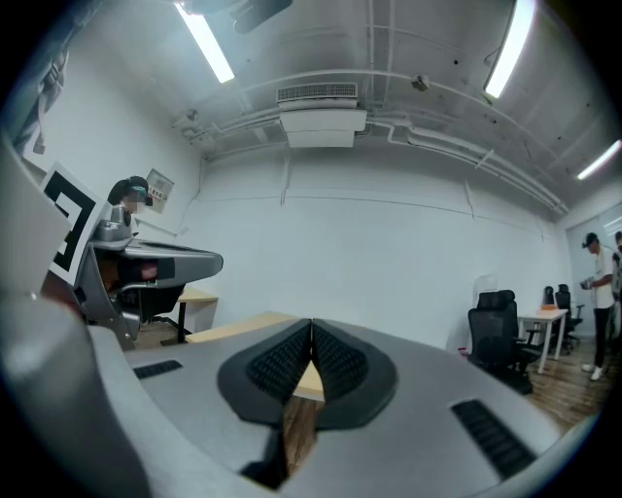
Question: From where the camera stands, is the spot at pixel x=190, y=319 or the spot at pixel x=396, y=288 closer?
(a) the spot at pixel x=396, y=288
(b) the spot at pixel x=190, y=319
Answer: a

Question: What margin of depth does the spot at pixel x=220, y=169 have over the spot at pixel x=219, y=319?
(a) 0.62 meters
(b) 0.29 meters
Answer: a

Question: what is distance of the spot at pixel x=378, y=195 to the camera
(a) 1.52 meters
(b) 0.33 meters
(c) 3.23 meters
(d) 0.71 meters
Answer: a

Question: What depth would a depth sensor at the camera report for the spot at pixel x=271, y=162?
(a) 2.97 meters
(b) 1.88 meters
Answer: b

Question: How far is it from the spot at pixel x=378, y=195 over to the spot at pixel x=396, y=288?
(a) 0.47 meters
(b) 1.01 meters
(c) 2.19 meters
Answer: b

